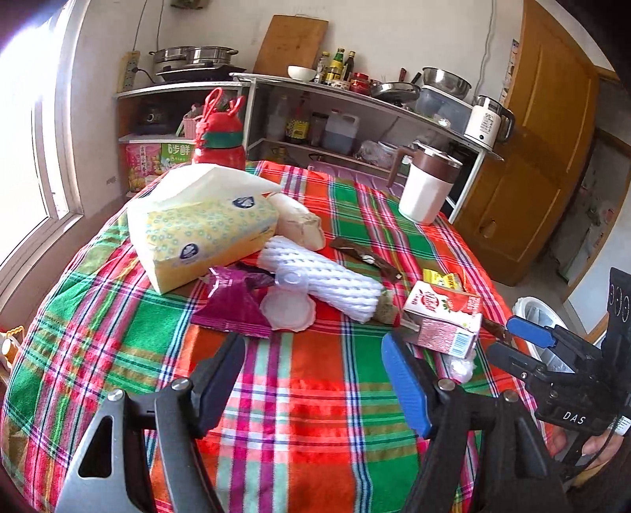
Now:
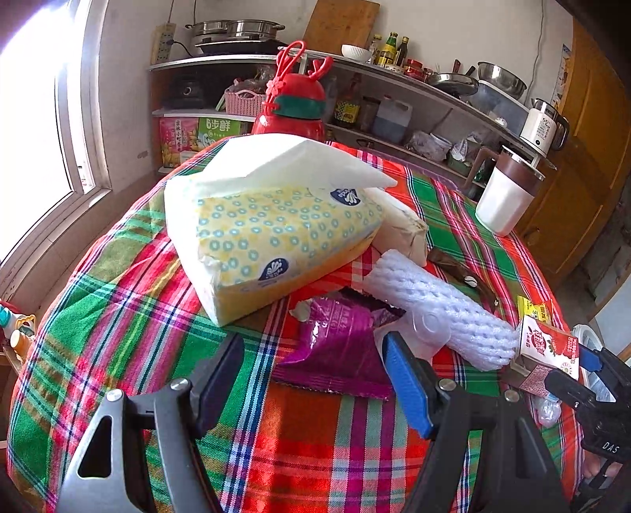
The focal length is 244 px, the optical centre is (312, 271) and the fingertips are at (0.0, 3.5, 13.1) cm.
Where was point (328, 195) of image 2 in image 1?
[231, 203]
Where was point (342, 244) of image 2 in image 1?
[241, 235]
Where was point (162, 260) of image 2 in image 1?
[127, 258]
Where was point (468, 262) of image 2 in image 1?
[374, 246]
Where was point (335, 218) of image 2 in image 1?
[231, 217]
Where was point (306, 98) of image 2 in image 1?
[226, 131]
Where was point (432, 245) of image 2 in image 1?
[337, 235]
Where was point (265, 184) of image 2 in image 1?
[188, 200]
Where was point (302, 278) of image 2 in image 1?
[215, 259]
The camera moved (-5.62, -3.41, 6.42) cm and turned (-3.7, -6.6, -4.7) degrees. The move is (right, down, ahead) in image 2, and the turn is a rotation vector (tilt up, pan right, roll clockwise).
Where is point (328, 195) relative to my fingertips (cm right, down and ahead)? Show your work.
In image 1: (231, 203)
Lens distortion: too large to triangulate
Depth by eye ≈ 15.2 cm
Right of the camera ≈ 1.1 cm
Down from the camera ≈ -4.9 cm
From the fingertips = (right, down, depth) - fingertips = (1.1, -4.9, 15.2) - (0.0, 3.5, 13.1) = (1.1, -8.4, 2.1) cm
Between the fingers? no
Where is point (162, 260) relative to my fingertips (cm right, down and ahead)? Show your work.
In image 1: (127, 258)
Lens distortion: too large to triangulate
Depth by eye ≈ 15.3 cm
Right of the camera ≈ -10.9 cm
Down from the camera ≈ -0.8 cm
From the fingertips = (right, down, depth) - fingertips = (-10.9, -0.8, 15.3) - (0.0, 3.5, 13.1) = (-10.9, -4.3, 2.2) cm
Between the fingers? no
